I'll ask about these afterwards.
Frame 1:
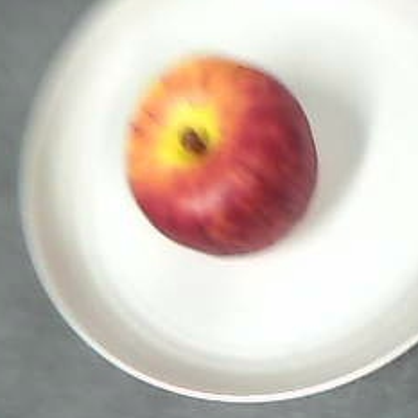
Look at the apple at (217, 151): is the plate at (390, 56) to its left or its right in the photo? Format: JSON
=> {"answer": "right"}
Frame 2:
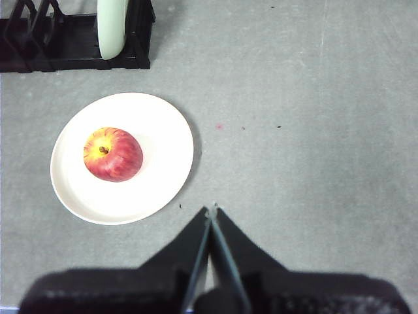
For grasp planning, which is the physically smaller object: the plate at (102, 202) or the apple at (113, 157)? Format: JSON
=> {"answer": "apple"}
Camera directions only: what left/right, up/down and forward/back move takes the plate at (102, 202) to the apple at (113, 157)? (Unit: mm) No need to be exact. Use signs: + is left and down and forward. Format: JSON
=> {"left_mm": -31, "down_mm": -63, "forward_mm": -43}
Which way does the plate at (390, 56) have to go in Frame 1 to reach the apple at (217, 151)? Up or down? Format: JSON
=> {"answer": "down"}
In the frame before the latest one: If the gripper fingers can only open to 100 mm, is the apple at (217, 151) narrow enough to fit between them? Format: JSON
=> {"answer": true}
